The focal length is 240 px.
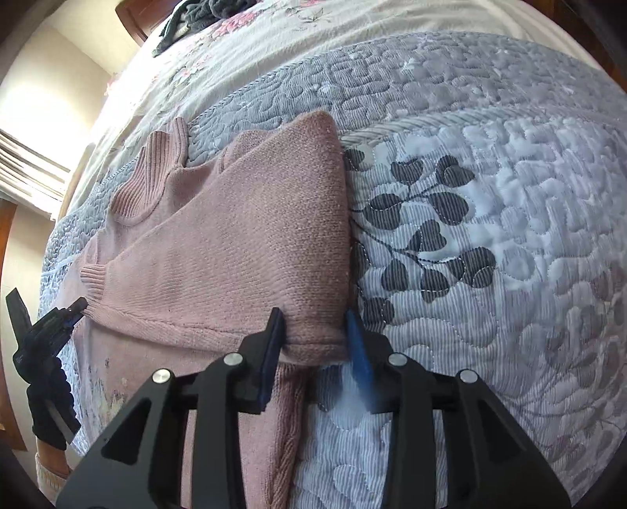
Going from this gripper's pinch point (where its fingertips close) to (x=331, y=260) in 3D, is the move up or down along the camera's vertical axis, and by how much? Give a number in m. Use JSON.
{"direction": "up", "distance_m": 0.034}

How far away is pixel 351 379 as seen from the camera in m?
0.11

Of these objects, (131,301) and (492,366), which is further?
(131,301)

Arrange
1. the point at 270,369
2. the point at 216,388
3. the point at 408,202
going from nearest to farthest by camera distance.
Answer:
the point at 216,388
the point at 270,369
the point at 408,202

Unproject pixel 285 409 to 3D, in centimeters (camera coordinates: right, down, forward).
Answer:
(-1.6, 8.5, 11.4)

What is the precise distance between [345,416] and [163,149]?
0.38m

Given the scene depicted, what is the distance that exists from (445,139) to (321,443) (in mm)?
201

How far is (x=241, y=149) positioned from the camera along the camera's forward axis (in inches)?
6.96

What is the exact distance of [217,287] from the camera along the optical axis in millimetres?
165

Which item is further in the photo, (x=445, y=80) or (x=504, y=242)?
(x=445, y=80)

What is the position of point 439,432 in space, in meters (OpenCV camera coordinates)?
(0.061, 0.086, 0.083)

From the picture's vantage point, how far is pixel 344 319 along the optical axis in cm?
11.9

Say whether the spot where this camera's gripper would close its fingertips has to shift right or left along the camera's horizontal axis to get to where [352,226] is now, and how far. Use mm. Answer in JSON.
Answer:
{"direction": "right", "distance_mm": 22}

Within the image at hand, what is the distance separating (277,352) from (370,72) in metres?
0.24

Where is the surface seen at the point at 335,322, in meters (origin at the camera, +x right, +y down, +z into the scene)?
(0.011, 0.033, 0.117)

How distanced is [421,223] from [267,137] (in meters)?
0.13

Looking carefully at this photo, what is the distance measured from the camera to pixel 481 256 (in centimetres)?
10.2

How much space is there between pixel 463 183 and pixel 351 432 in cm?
15.2

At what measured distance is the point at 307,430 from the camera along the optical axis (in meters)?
0.11

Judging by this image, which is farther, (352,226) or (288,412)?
(352,226)

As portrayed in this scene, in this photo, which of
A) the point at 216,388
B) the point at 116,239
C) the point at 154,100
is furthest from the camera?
the point at 154,100

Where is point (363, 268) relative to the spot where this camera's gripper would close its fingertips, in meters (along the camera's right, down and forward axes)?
(0.026, -0.030, 0.003)

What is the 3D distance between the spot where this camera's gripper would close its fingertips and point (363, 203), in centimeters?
7.5

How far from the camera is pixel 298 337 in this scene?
0.367 ft

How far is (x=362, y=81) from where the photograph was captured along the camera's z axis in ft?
0.56

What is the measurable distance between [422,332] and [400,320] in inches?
0.53

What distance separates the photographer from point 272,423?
0.11m
